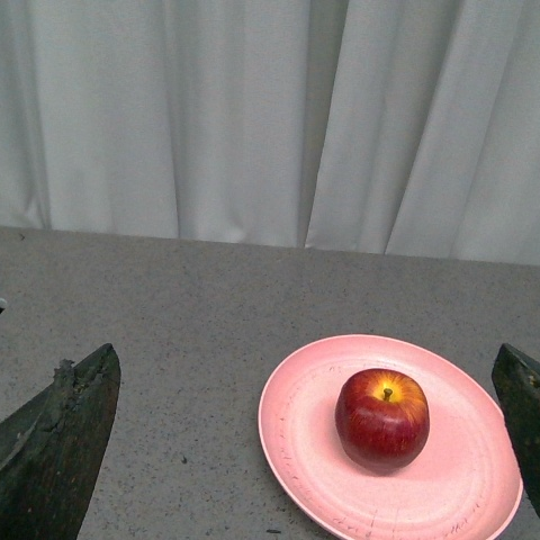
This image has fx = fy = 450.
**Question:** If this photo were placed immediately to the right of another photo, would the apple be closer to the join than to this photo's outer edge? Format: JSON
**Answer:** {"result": "no"}

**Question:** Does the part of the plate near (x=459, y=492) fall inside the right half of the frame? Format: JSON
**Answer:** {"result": "yes"}

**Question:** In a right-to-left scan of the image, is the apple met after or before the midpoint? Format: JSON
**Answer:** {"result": "before"}

